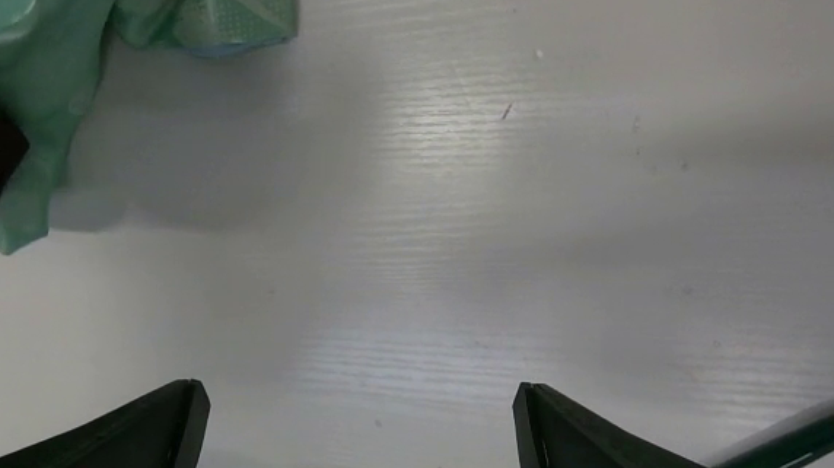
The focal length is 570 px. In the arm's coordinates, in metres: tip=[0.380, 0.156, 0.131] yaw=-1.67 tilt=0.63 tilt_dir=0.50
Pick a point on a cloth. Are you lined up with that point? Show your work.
Cloth: at (6, 47)
Spot straight below the gripper: (468, 280)
Error right in the picture ≈ -0.181 m
Error up in the picture ≈ 0.094 m
Picture right, in the arm's axes = (cos(yaw), sin(yaw)) = (cos(-1.67), sin(-1.67)) = (-0.099, -0.995)
Picture up, in the arm's axes = (-sin(yaw), cos(yaw)) = (0.995, -0.099)
Move = error right * picture right + error up * picture up = -0.181 * (-0.099, -0.995) + 0.094 * (0.995, -0.099) = (0.111, 0.171) m
Goal = tip + move = (0.380, 0.156) + (0.111, 0.171) = (0.491, 0.327) m
Distance to move = sqrt(0.111^2 + 0.171^2) = 0.204 m
Lined up (within 0.02 m)? 0.204 >= 0.02, so no
